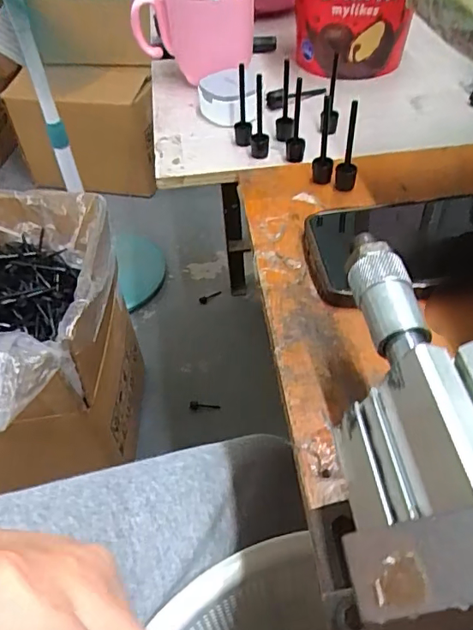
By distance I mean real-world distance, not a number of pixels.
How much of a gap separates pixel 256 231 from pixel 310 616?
316mm

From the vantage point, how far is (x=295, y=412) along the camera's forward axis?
255 mm

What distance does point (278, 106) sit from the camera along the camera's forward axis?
456 mm

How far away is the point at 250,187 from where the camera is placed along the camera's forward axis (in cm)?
38.5

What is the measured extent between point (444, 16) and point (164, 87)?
30.2 centimetres

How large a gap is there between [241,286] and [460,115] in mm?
837

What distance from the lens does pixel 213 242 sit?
140.7 centimetres

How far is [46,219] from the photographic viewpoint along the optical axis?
0.871 metres

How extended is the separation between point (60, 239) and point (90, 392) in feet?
1.033

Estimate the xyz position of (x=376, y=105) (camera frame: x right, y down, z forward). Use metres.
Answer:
(0.129, -0.193, 0.473)

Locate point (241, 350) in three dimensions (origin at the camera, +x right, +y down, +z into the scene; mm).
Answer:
(11, 81, 1175)

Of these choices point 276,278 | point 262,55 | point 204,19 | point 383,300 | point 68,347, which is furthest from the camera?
point 68,347

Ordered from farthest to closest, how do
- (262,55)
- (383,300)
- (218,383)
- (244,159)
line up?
(218,383)
(262,55)
(244,159)
(383,300)

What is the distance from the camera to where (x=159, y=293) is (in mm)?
1299

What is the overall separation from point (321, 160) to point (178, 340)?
886 mm

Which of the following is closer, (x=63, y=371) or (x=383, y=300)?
(x=383, y=300)

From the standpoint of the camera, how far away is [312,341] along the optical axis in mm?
286

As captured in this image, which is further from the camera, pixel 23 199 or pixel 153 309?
pixel 153 309

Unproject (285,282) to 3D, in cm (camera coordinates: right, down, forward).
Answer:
(3.0, -2.0, 31.7)

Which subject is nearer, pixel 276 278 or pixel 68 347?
pixel 276 278

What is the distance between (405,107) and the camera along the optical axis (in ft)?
1.530

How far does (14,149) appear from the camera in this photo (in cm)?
166.0

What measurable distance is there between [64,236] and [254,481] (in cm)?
61.5
